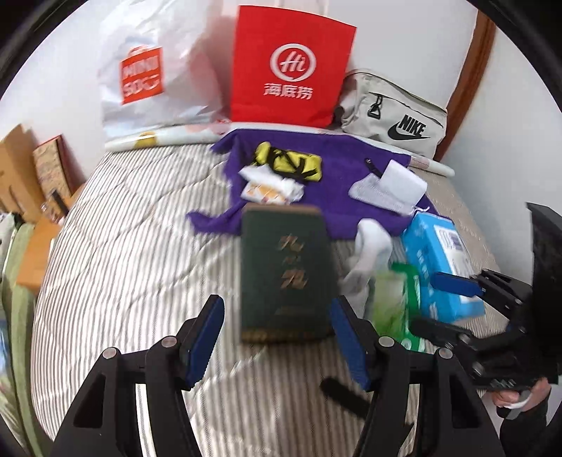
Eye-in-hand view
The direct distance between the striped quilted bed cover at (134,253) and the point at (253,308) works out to 6.8 inches.
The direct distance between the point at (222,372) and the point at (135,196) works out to 10.5 inches.
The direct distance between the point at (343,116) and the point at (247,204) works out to 16.0 inches.
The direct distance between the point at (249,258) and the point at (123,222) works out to 8.0 inches.
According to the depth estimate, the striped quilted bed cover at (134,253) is 8.5 inches from the camera.
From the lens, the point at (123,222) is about 9.3 inches away.
